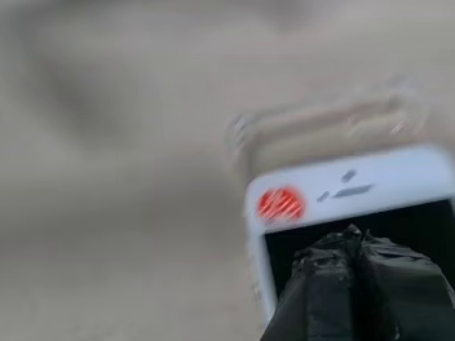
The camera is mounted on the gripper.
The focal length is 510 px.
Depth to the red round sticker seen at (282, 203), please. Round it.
14 cm

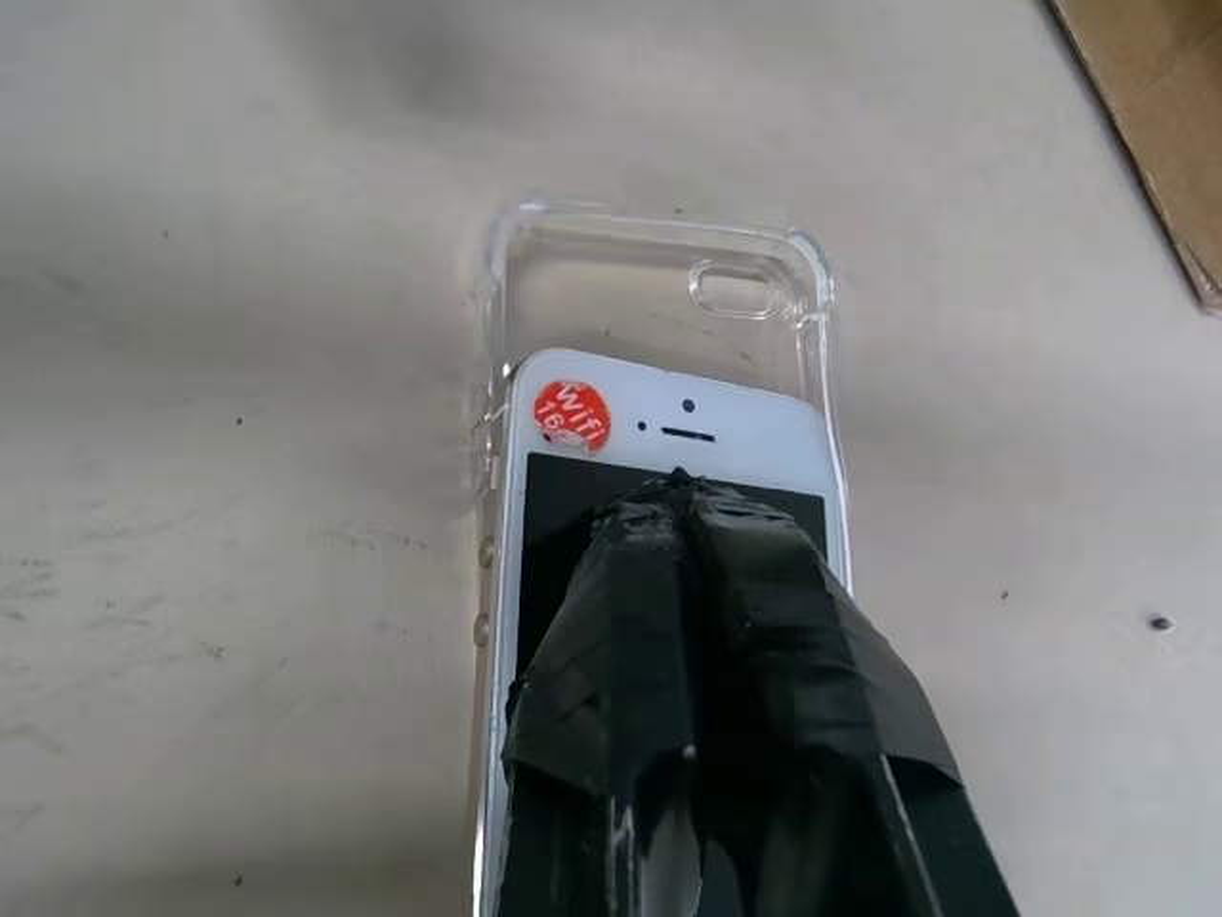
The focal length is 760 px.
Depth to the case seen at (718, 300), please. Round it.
13 cm

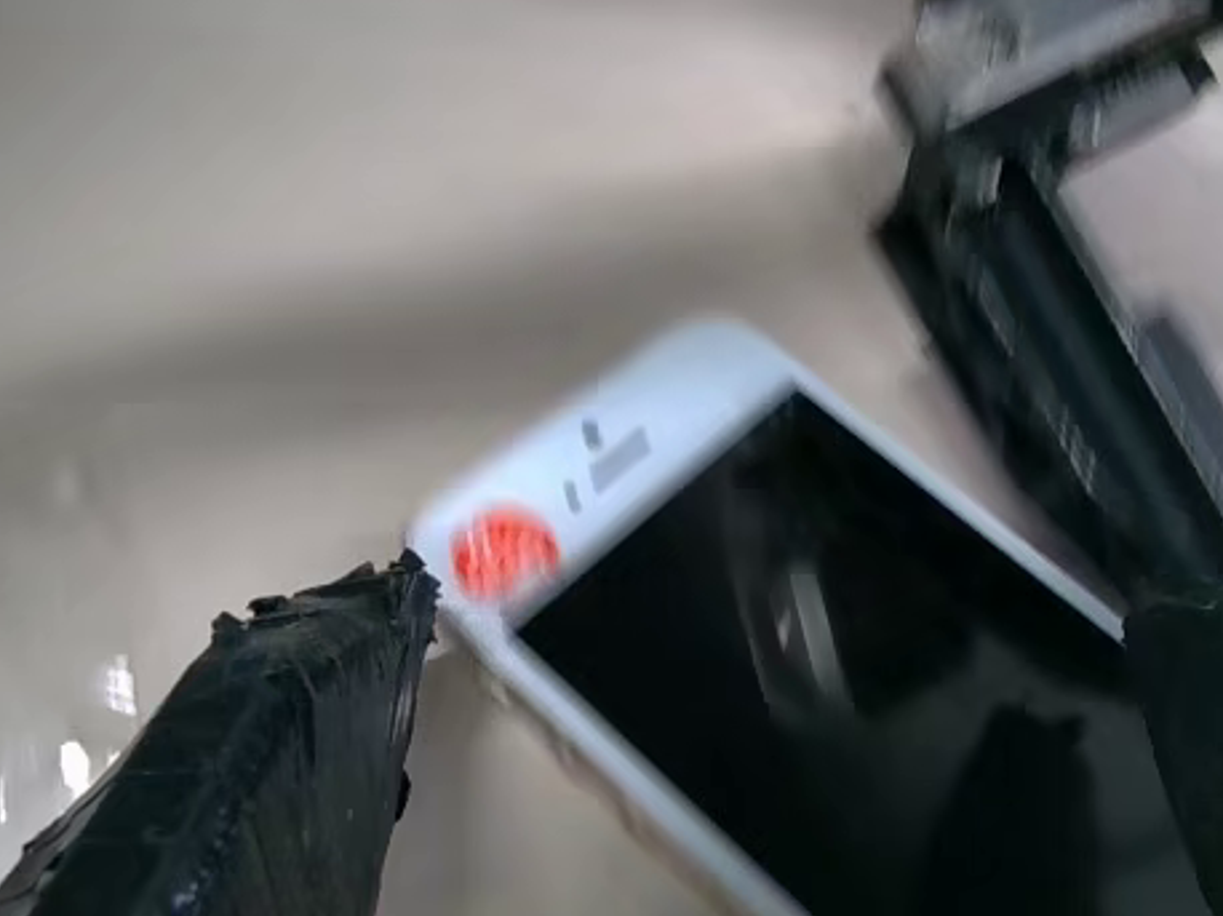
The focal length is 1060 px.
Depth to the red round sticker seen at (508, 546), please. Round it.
12 cm

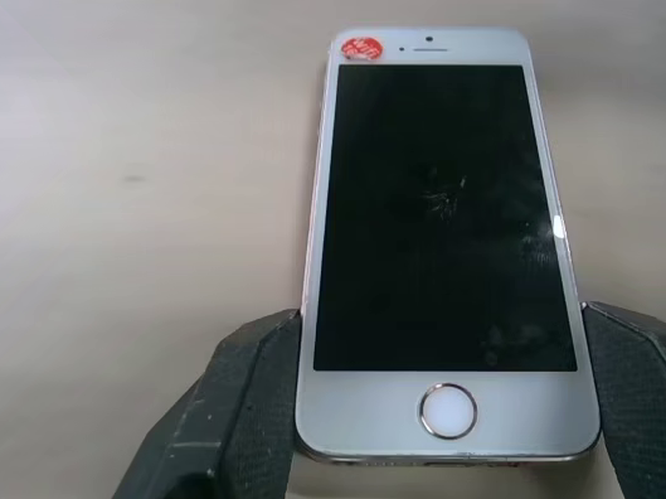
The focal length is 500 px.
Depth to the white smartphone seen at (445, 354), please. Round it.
10 cm

